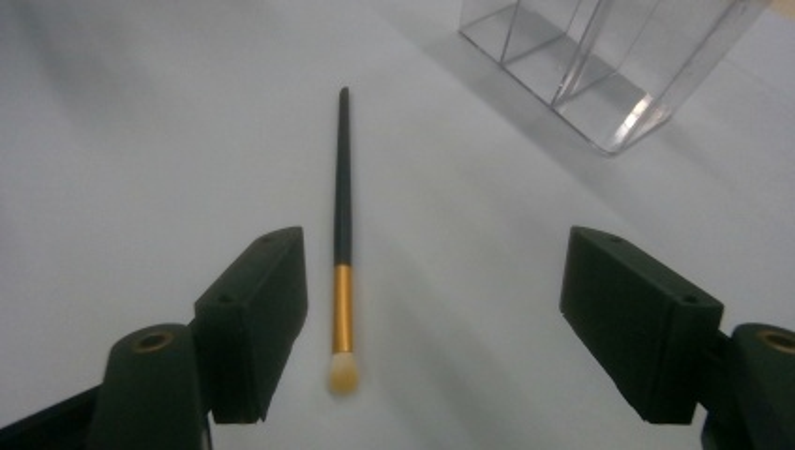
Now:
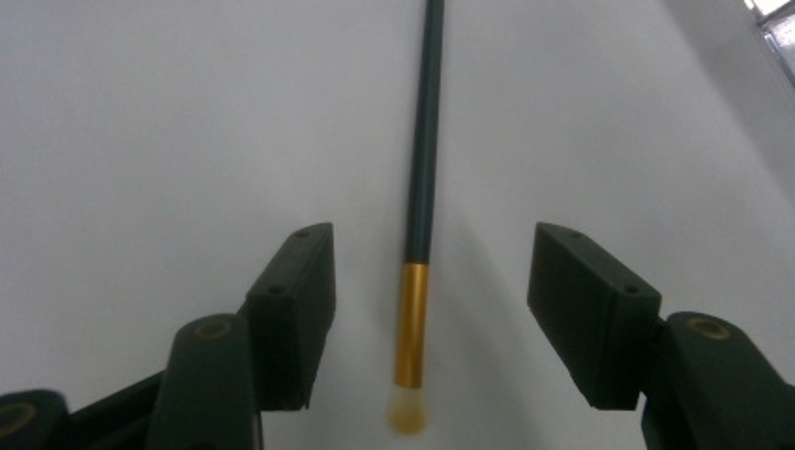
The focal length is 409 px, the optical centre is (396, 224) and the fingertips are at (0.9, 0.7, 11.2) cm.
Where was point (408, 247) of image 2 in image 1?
[336, 253]
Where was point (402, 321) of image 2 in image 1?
[334, 308]
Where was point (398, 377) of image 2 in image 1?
[334, 347]
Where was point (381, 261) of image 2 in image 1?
[318, 264]
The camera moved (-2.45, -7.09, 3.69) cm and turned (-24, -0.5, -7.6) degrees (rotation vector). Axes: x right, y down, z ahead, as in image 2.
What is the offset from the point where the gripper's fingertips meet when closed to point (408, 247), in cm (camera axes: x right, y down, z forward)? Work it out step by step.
In image 1: (336, 253)
Lens distortion: small
Without the rotation = (336, 253) rotated by (24, 0.5, 7.6) degrees = (344, 67)
Shift in y = 67 - 247 = -180 px
Pixels from centre = 67 - 224 = -157 px
Depth = (focal length × move down - pixels from centre × move ahead) / shift = (409 × (-7.09) - (-157) × 3.69) / (-180) = (-2899.81 - (-579.33)) / (-180) = -2320.48 / (-180) = 12.9 cm
Right of the camera = (x - centre x) × depth / focal length = (408 - 396) × 12.9 / 409 = 0.4 cm
Down from the camera = (y - centre y) × depth / focal length = (247 - 224) × 12.9 / 409 = 0.7 cm
Offset = (right, down, depth) - fingertips = (0.4, 0.7, 12.9) - (0.9, 0.7, 11.2) = (-0.5, 0.0, 1.7) cm
Would closing now pinch that exact spot? no
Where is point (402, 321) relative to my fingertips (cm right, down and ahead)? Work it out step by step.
In image 1: (334, 308)
Lens distortion: small
Without the rotation = (334, 308) rotated by (24, 0.5, 7.6) degrees = (338, 126)
Shift in y = 126 - 321 = -195 px
Pixels from centre = 126 - 224 = -98 px
Depth = (focal length × move down - pixels from centre × move ahead) / shift = (409 × (-7.09) - (-98) × 3.69) / (-195) = (-2899.81 - (-361.62)) / (-195) = -2538.19 / (-195) = 13.0 cm
Right of the camera = (x - centre x) × depth / focal length = (402 - 396) × 13.0 / 409 = 0.2 cm
Down from the camera = (y - centre y) × depth / focal length = (321 - 224) × 13.0 / 409 = 3.1 cm
Offset = (right, down, depth) - fingertips = (0.2, 3.1, 13.0) - (0.9, 0.7, 11.2) = (-0.7, 2.4, 1.8) cm
Would closing now pinch that exact spot? no
